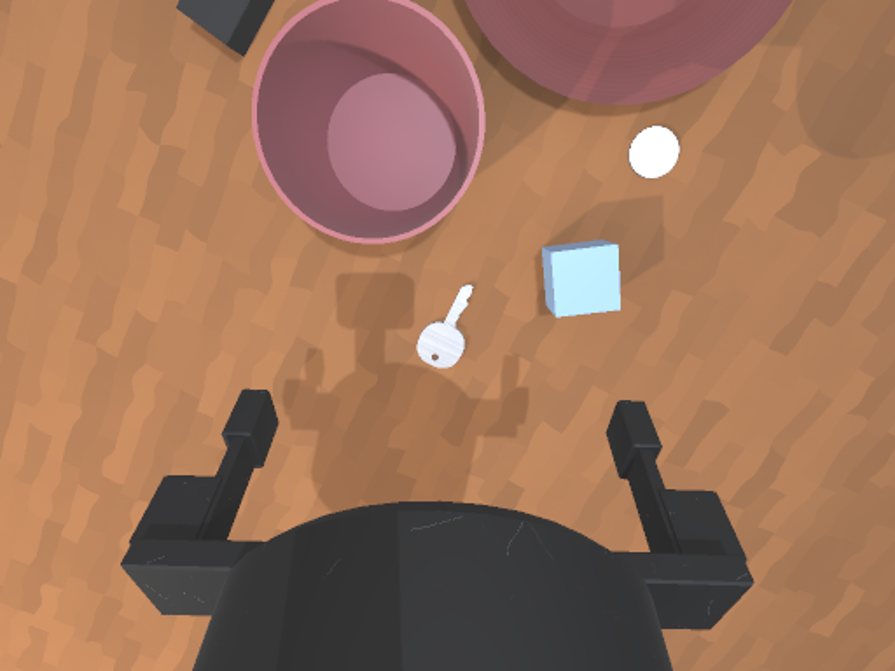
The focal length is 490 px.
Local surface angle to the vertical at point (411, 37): 7°
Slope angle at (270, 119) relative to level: 88°
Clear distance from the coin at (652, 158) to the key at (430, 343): 10 cm
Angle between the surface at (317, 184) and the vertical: 12°
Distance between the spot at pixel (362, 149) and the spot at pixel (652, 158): 15 cm
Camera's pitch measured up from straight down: 15°
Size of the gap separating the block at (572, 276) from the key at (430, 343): 4 cm
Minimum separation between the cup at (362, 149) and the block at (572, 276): 5 cm
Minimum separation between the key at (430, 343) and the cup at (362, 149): 4 cm
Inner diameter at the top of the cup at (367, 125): 8 cm
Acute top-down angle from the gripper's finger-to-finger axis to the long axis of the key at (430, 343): 66°
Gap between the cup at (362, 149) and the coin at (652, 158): 8 cm
